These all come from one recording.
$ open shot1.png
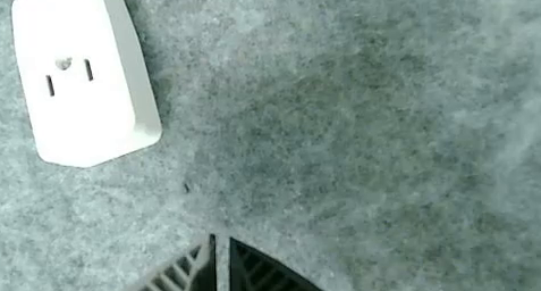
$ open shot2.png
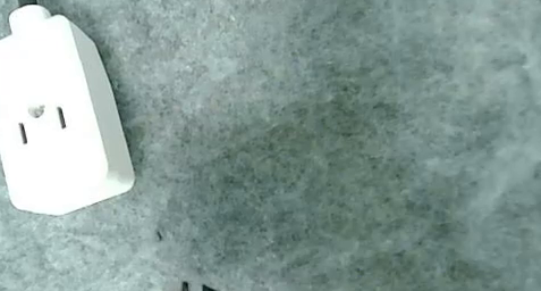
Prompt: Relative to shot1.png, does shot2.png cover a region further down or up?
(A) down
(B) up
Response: B

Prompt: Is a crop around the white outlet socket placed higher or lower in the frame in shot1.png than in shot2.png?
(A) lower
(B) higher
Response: B

